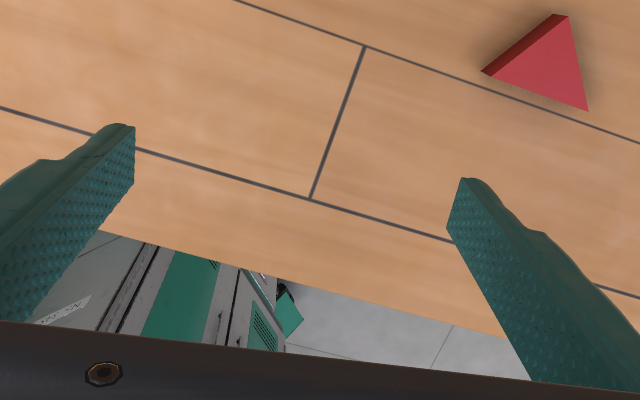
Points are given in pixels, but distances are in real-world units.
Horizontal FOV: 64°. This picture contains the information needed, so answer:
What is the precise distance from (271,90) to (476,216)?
0.694ft

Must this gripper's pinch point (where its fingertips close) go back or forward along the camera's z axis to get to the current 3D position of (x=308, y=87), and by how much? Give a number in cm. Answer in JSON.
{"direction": "forward", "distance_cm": 15.3}

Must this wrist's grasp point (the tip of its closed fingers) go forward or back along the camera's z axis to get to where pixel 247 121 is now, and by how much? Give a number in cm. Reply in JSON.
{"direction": "forward", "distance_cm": 16.1}

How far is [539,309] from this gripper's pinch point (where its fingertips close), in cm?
10.4

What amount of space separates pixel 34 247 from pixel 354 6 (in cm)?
27.4

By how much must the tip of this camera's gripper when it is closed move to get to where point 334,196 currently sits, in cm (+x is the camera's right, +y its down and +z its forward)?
(2.0, 0.5, 18.7)

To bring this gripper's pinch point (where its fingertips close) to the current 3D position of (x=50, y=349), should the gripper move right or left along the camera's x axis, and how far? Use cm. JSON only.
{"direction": "left", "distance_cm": 2.8}

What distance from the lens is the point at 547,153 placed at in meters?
0.387

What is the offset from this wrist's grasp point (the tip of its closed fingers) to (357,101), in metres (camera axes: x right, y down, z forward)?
(0.035, -0.062, 0.158)

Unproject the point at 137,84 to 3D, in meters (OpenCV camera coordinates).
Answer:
(-0.126, -0.079, 0.356)

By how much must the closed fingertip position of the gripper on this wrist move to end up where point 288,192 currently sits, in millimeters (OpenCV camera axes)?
(-15, 2, 184)

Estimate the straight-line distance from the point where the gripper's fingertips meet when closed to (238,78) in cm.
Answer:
17.3

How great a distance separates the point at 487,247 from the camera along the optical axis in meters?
0.175

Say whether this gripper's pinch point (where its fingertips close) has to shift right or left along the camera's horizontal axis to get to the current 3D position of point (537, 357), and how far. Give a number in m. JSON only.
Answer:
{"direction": "right", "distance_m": 0.066}

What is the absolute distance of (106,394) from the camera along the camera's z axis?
6.5 centimetres

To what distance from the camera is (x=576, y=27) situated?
351 millimetres

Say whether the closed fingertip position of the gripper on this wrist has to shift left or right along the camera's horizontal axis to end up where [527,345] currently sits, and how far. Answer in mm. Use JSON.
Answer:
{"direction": "right", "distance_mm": 65}

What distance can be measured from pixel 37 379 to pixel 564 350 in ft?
0.370

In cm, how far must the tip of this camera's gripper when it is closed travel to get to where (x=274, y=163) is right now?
17.7

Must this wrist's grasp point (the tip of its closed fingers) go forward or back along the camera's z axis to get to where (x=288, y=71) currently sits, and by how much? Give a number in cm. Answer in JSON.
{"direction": "forward", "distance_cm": 14.8}
